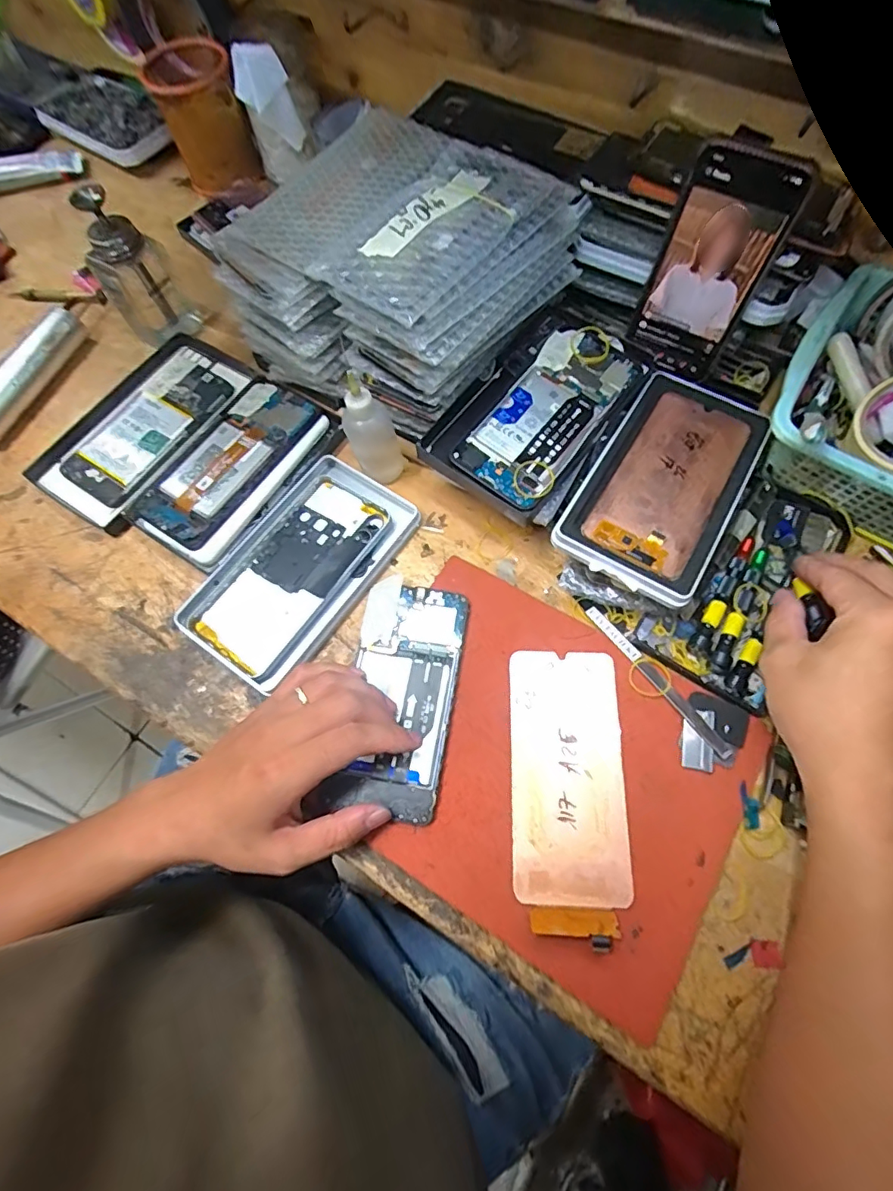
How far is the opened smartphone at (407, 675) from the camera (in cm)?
36.2
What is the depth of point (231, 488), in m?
0.43
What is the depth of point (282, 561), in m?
0.40
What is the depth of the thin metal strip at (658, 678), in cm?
36.4
